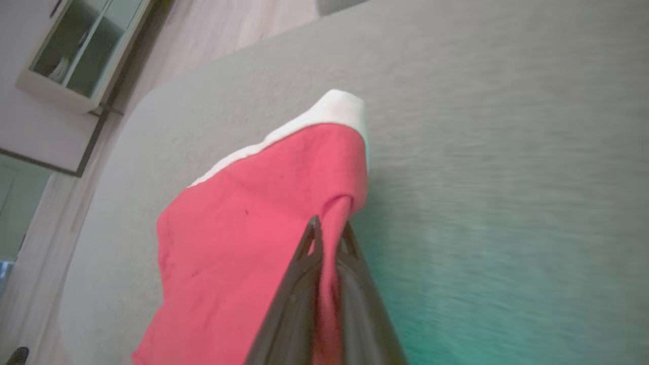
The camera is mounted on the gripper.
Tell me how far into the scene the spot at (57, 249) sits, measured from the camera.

approx. 1573 mm

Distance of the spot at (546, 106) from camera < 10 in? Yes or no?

yes

